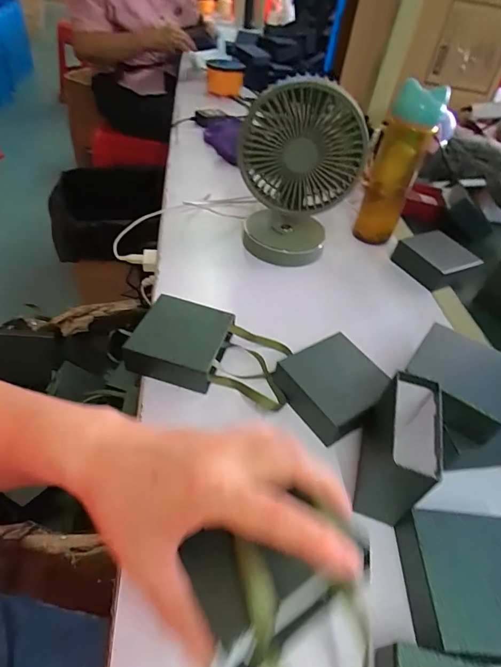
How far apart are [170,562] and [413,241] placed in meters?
0.58

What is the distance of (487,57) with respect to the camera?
3.146ft

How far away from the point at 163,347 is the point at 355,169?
364 millimetres

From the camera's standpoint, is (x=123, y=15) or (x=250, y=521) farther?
(x=123, y=15)

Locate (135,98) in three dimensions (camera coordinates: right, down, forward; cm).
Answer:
(-38.8, -79.2, 133.7)

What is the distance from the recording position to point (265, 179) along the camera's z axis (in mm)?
595

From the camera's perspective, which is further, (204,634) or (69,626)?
(69,626)

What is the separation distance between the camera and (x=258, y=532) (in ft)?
0.64

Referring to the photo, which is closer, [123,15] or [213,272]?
[213,272]

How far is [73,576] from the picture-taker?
57.0 centimetres

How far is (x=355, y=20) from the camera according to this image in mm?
950

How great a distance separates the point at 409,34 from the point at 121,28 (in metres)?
0.79

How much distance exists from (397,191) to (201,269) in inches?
13.49

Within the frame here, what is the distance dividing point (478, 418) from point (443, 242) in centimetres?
36.1

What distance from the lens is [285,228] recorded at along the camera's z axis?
0.61 m

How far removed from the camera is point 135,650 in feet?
0.82

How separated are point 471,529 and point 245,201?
57.4cm

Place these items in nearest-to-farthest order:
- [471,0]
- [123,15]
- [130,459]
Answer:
[130,459], [471,0], [123,15]

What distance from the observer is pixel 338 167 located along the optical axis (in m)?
0.55

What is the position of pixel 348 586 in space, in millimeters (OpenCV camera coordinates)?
(56, 145, 227)

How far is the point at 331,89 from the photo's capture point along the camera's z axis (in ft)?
1.60

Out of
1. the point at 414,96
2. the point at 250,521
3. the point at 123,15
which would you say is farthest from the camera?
the point at 123,15

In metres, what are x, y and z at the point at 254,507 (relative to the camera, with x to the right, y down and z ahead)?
(0.002, 0.087, 0.198)
